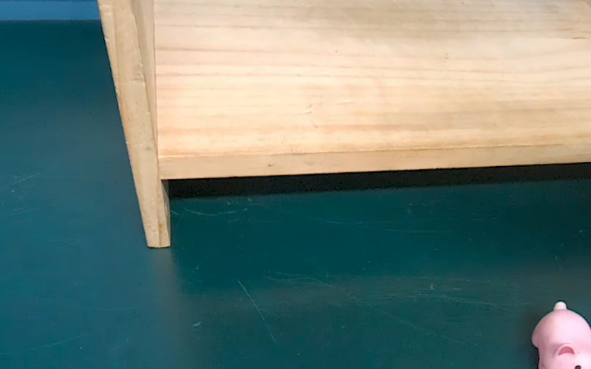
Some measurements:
1. Less than 15cm from the camera: is that where pixel 131,131 is?
No
2. Are the camera and pixel 61,237 separated by more than 13cm?
Yes
3. Which is further off, pixel 456,183 or pixel 310,351?
Pixel 456,183
4. Which one is closer up, pixel 470,35 or pixel 561,303?
Pixel 561,303
5. distance from pixel 61,237 to pixel 470,35 (cm)?
32.7cm
6. Camera-to-pixel 278,125 range (cm)?
30.8cm
